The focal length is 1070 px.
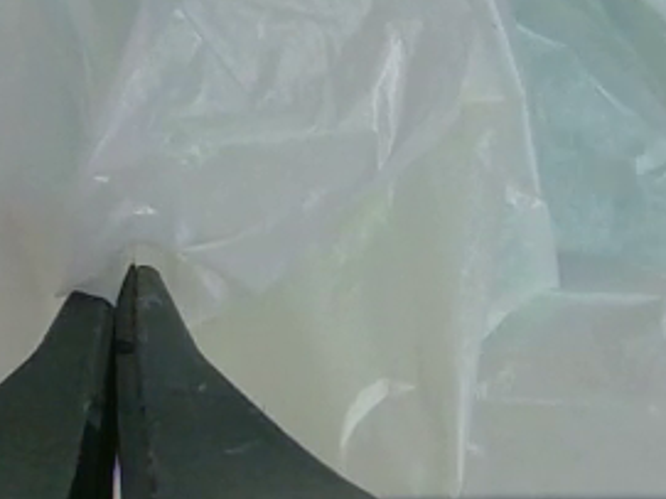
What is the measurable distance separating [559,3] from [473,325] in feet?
0.280

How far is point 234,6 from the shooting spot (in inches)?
7.35

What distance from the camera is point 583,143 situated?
26.3 centimetres

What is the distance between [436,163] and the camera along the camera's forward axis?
21.7 centimetres

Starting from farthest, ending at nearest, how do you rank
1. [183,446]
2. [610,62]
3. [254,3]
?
[610,62]
[254,3]
[183,446]

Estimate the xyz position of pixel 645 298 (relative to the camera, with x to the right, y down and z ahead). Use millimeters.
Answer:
(70, 11, 267)

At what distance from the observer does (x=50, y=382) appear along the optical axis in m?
0.098

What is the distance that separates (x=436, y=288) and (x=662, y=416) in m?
0.082

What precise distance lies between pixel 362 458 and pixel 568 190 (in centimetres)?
8.7

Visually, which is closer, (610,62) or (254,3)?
(254,3)

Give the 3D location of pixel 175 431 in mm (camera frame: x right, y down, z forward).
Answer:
(-13, 15, 88)

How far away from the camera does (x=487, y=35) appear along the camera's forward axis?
9.12 inches

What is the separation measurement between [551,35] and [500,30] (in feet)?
0.093

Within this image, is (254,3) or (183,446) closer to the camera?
(183,446)

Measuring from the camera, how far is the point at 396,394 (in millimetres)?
217

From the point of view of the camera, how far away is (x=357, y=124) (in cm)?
20.1

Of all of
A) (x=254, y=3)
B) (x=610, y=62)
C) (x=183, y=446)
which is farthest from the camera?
(x=610, y=62)

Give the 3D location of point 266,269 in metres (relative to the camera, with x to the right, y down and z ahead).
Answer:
(-0.012, 0.003, 0.186)

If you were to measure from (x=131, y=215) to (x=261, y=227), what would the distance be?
0.082ft

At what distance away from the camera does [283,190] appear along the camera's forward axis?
0.189 m

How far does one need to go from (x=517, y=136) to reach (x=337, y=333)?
6.0 centimetres

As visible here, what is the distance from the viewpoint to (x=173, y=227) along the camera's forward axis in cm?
17.4
